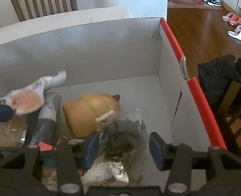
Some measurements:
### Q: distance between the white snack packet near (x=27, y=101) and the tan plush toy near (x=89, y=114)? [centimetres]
7.5 centimetres

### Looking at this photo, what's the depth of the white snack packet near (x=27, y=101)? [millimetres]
187 millimetres

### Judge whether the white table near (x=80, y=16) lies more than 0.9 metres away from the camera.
No

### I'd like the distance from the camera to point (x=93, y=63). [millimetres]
274 millimetres

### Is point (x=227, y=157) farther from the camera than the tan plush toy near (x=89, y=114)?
No

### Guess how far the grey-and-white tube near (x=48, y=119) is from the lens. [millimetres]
192 millimetres

